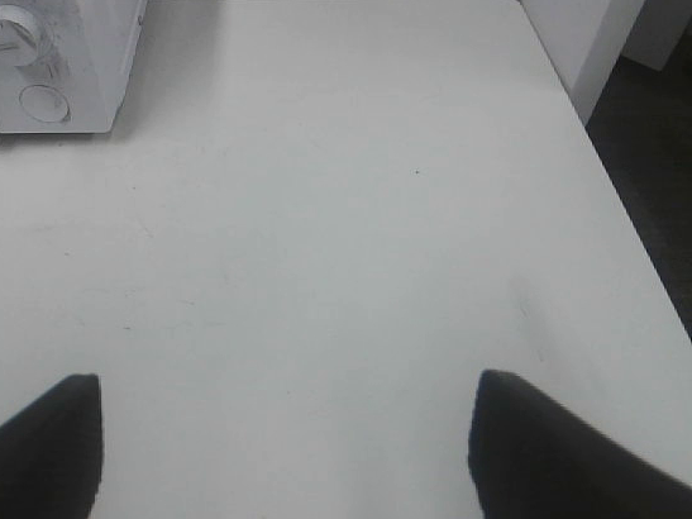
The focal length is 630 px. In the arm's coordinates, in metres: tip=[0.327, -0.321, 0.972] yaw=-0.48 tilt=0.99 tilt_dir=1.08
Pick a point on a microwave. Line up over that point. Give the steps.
Microwave: pixel (72, 51)
Where the gripper would land: below the image
Offset right in the image ~ -0.145 m
Offset up in the image ~ 0.341 m
Image right, in the arm's axes = (cos(yaw), sin(yaw)) = (cos(-0.48), sin(-0.48)) = (0.887, -0.462)
Image up, in the arm's axes = (-sin(yaw), cos(yaw)) = (0.462, 0.887)
Move = offset right * image right + offset up * image up = -0.145 * (0.887, -0.462) + 0.341 * (0.462, 0.887) = (0.029, 0.369) m
Goal = tip + move = (0.327, -0.321) + (0.029, 0.369) = (0.356, 0.048) m
Length of the move = sqrt(0.029**2 + 0.369**2) = 0.370 m
Lined up already (within 0.02 m)? 0.370 >= 0.02, so no
